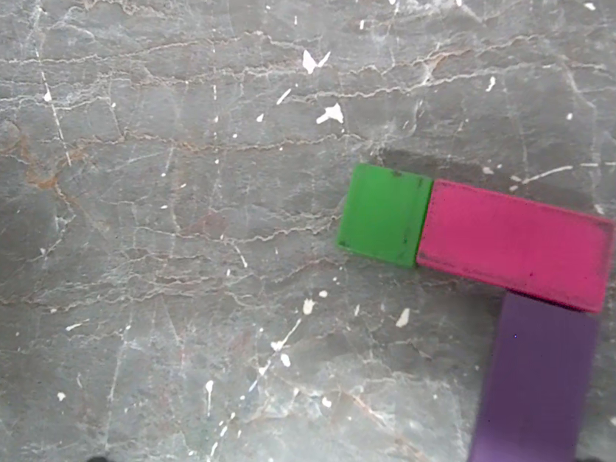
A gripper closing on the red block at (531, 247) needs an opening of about 2.8 cm.
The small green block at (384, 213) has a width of 2.8 cm.
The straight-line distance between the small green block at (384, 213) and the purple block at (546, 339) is 6.5 cm.
